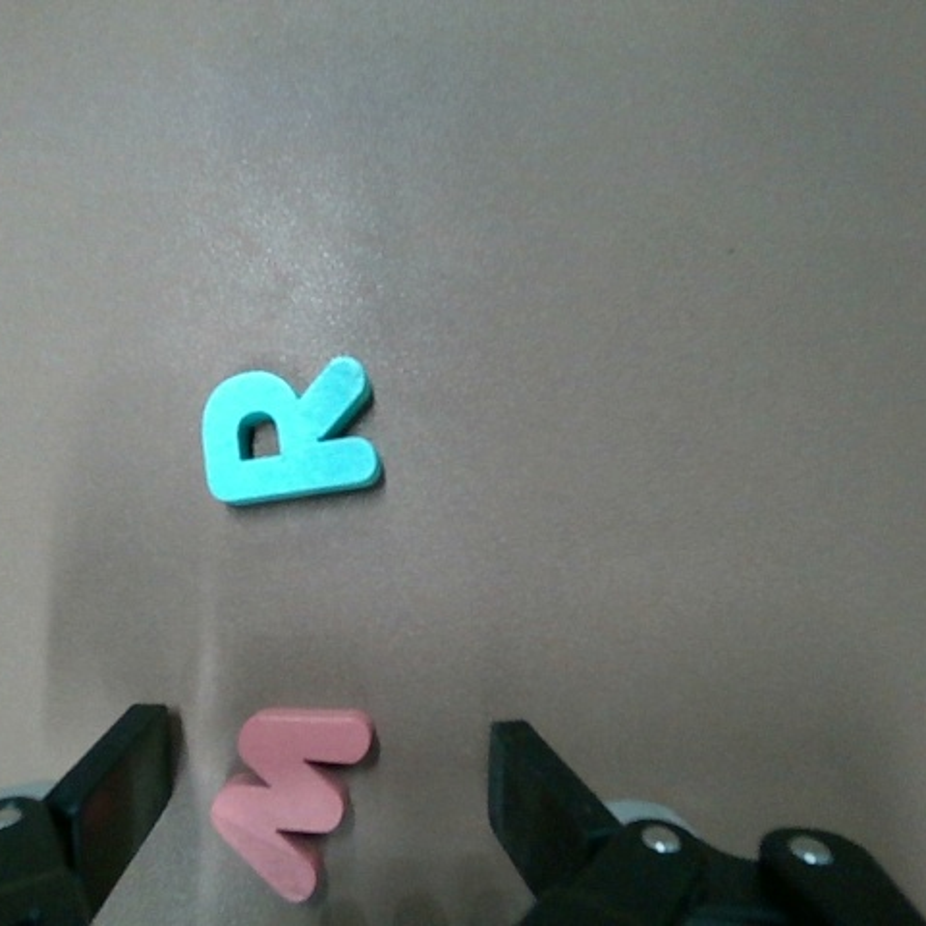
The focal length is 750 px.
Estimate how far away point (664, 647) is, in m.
0.145
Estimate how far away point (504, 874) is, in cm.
14.3
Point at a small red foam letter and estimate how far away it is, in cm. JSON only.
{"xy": [263, 811], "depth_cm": 14.2}
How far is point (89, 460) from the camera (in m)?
0.158
